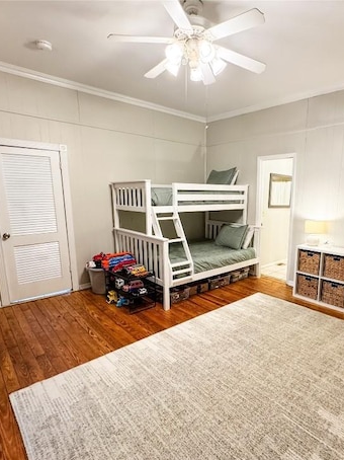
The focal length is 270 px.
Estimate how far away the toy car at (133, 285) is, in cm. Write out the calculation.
Endpoints: (121, 286), (145, 286)
Actual span ≈ 29.2 cm
Span in pixels = 145 - 121 = 24 px
Distance = focal length · actual span / span in pixels = 270 · 29.2 / 24 = 328.5 cm
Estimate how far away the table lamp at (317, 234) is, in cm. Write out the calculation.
Endpoints: (316, 220), (316, 246)
Actual span ≈ 34.2 cm
Span in pixels = 246 - 220 = 26 px
Distance = focal length · actual span / span in pixels = 270 · 34.2 / 26 = 355.2 cm
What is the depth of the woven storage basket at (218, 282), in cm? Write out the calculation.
Endpoints: (209, 285), (230, 278)
Actual span ≈ 32.8 cm
Span in pixels = √((230 - 209)² + (285 - 278)²) = 22 px
Distance = focal length · actual span / span in pixels = 270 · 32.8 / 22 = 402.5 cm
